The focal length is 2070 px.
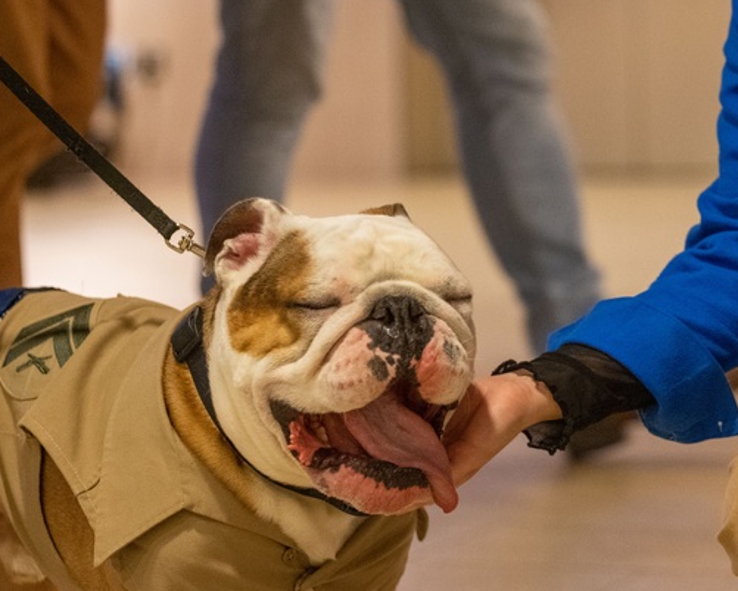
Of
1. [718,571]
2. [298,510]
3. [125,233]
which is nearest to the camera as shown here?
[298,510]

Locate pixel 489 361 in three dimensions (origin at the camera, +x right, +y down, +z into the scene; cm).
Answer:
(26, 14, 450)

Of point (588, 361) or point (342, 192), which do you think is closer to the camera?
point (588, 361)

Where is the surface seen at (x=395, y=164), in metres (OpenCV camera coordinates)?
(0.12, -0.62, 9.71)

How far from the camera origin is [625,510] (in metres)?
3.34

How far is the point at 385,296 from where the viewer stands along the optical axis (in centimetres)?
170

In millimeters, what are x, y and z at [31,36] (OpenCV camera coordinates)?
(-499, -384, 3077)

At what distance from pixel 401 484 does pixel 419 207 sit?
6646 mm

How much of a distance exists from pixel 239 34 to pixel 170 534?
6.55 ft

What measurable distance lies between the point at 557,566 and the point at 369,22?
265 inches

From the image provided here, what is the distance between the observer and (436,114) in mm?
9748

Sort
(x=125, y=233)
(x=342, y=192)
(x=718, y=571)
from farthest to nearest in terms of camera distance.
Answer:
(x=342, y=192), (x=125, y=233), (x=718, y=571)

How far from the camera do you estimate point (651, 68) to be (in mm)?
9304

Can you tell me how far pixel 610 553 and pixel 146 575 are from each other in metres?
1.38

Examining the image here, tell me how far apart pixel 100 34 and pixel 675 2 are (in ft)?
20.5

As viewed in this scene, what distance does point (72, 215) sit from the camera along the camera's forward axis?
8.67 meters

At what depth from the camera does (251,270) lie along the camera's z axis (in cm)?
178

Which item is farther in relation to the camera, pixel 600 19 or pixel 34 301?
pixel 600 19

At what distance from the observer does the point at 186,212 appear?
26.1 feet

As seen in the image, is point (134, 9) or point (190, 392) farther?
point (134, 9)

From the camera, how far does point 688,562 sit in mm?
3001

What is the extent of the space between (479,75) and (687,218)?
3.92 m

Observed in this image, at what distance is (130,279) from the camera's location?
6.24 meters
